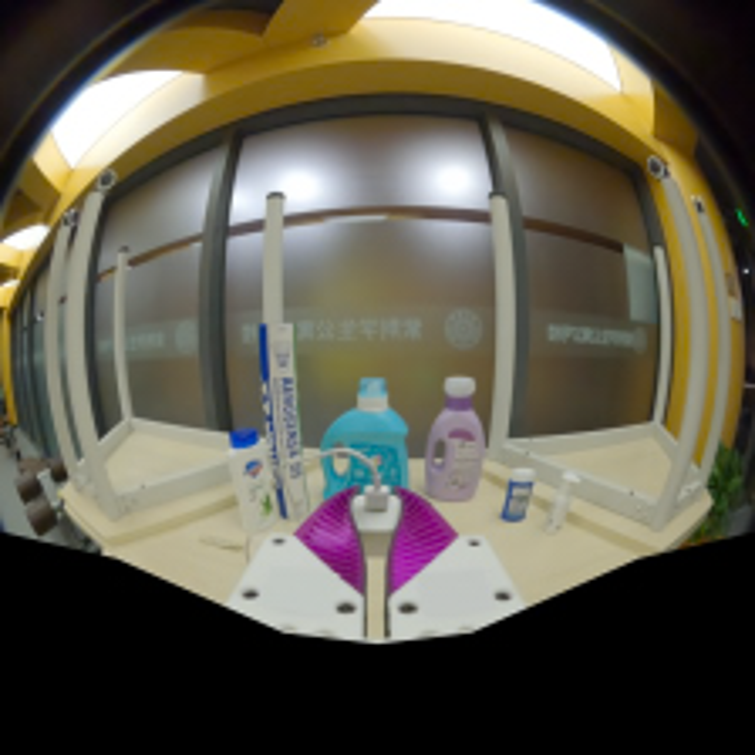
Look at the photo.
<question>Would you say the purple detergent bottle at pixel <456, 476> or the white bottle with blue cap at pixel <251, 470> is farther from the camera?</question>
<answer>the purple detergent bottle</answer>
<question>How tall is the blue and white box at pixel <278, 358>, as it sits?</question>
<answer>36.2cm</answer>
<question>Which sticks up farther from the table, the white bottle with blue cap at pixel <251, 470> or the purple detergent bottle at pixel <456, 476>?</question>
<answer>the purple detergent bottle</answer>
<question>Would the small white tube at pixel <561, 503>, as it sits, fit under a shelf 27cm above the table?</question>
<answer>yes</answer>
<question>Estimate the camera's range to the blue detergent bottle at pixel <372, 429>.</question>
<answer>54.8cm</answer>
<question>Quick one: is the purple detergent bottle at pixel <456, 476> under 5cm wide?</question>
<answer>no</answer>
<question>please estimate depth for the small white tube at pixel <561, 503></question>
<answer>42.9cm</answer>
